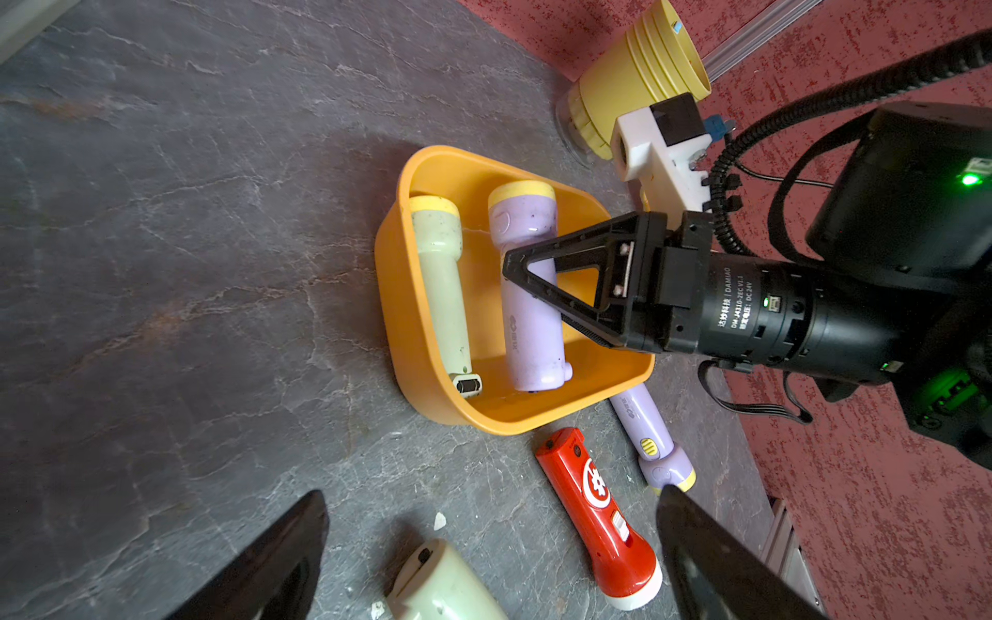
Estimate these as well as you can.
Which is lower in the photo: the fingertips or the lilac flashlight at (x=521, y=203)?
the fingertips

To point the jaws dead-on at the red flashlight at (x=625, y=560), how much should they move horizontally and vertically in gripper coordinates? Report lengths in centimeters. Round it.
9 centimeters right, then 18 centimeters down

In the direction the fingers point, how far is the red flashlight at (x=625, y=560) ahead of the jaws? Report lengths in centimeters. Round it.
8 centimeters

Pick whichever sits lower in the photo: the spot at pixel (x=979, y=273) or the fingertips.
the fingertips

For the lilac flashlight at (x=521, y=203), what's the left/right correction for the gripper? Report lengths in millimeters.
18 millimeters right

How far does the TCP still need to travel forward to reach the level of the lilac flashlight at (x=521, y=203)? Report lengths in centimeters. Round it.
15 centimeters

